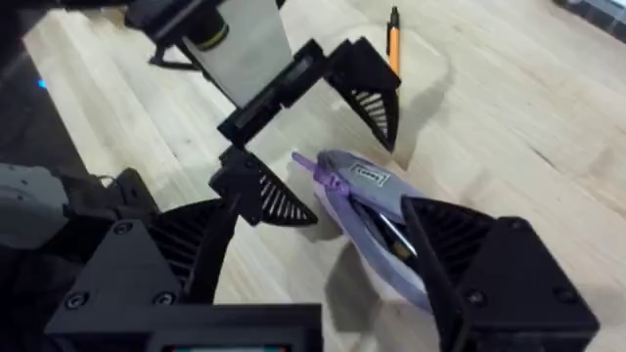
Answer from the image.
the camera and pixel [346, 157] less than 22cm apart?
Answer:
Nope
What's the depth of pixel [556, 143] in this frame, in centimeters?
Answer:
Approximately 35.4cm.
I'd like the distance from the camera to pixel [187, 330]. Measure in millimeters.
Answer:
That's 96mm.
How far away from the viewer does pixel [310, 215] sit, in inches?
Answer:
About 12.9in from the camera.
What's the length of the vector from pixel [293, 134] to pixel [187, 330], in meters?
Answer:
Close to 0.367m.
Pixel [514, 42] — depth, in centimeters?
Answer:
Maybe 39.4cm.
